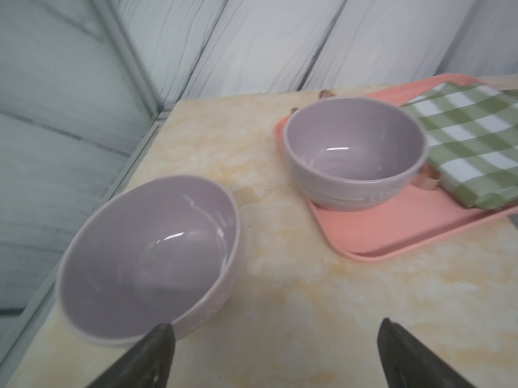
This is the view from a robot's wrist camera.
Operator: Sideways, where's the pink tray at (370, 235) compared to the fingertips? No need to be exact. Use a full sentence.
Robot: To be in line with the pink tray at (370, 235), the fingertips should slide 3 in to the right.
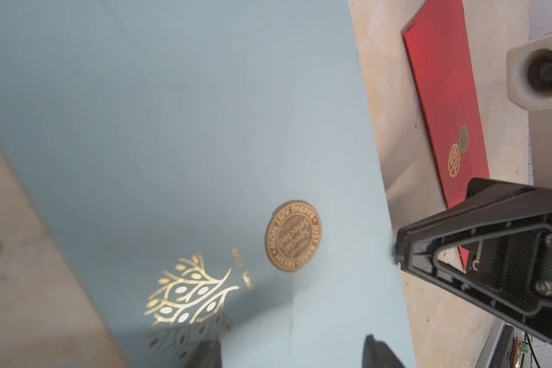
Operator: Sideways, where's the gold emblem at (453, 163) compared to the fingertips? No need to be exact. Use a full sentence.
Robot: To be in line with the gold emblem at (453, 163), the fingertips should slide 5 in to the right.
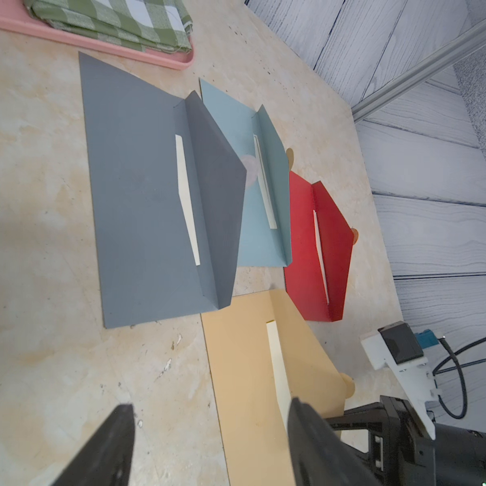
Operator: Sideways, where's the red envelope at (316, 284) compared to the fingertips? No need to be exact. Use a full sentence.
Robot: To be in line with the red envelope at (316, 284), the fingertips should slide 6 in to the right.
